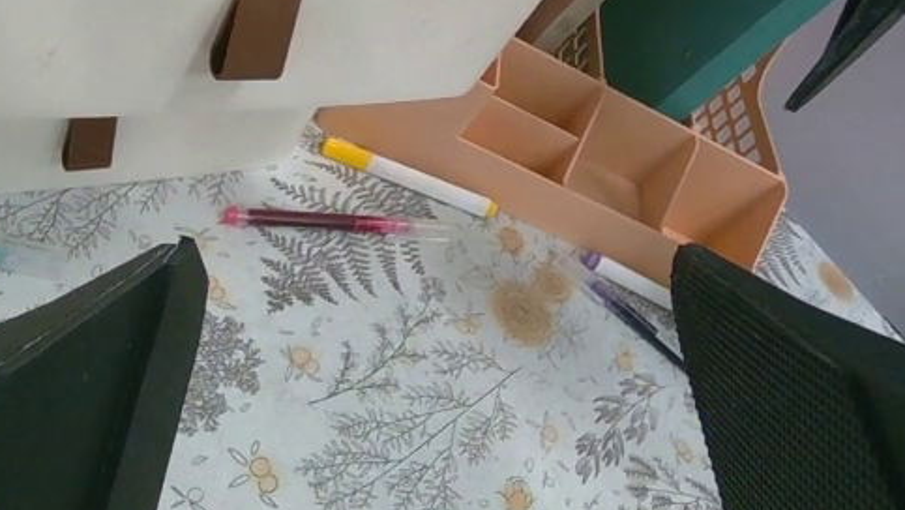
Compute the distance along the gripper's forward axis from the finger tips to the yellow-capped marker at (343, 152).
Answer: 241 millimetres
Compute the distance along the gripper's forward axis from the finger tips to the pink pen.
Answer: 171 millimetres
teleop check: sideways distance from claw to the yellow-capped marker at (343, 152)?
Answer: left: 61 millimetres
How far left/right must the TCP travel to sit in line with the pink pen?
Answer: left: 109 millimetres
